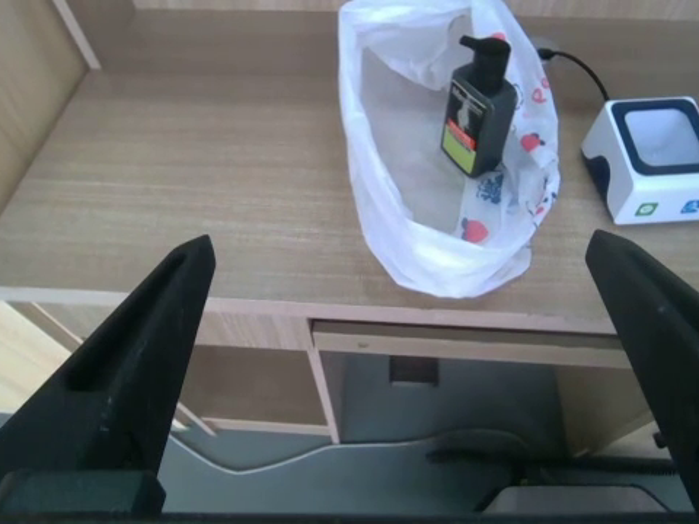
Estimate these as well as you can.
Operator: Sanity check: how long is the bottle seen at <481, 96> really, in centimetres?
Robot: 12.8
